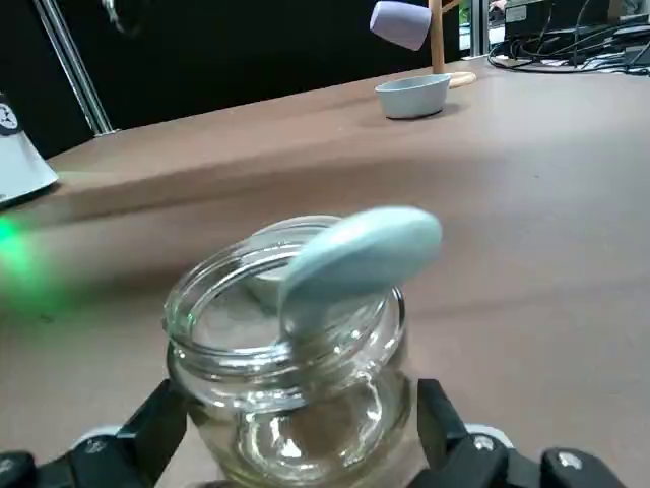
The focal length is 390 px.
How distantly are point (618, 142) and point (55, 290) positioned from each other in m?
0.510

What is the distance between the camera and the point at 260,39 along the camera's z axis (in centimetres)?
109.9

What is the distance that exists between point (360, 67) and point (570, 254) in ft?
3.424

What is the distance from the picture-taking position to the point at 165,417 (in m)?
0.121

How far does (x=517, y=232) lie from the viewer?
25.9cm

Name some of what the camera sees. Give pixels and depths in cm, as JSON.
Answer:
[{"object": "spice bottle", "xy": [286, 402], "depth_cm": 12.1}, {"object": "spoon", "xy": [356, 254], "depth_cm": 12.3}]

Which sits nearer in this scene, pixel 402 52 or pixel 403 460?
pixel 403 460

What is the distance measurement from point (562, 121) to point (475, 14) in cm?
84.7

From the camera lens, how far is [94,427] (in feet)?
0.589

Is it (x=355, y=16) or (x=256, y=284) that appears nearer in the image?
(x=256, y=284)

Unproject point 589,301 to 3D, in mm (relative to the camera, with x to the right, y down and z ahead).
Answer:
(129, 27, 191)

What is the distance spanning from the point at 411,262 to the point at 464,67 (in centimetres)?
103.2

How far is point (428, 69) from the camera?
107.6 centimetres

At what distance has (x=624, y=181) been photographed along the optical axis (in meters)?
0.294

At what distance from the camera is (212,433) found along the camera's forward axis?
0.431 feet

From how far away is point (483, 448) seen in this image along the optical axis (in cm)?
9.3

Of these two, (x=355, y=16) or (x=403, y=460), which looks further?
(x=355, y=16)

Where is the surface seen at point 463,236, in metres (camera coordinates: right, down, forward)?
(0.093, -0.006, 0.268)
